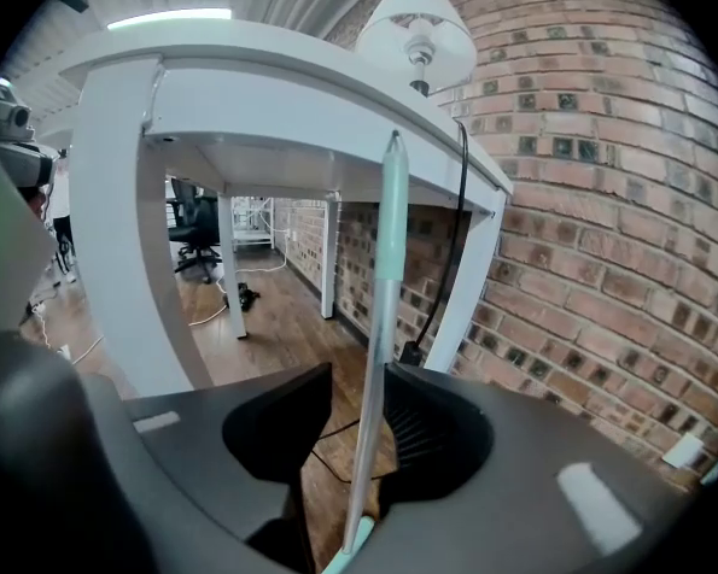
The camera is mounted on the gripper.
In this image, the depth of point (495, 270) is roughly 365 millimetres.
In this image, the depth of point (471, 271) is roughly 340 millimetres.
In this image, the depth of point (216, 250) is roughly 1514 millimetres.
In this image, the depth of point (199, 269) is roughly 1438 millimetres.
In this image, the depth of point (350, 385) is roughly 656 millimetres.
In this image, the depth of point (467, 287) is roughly 352 millimetres.
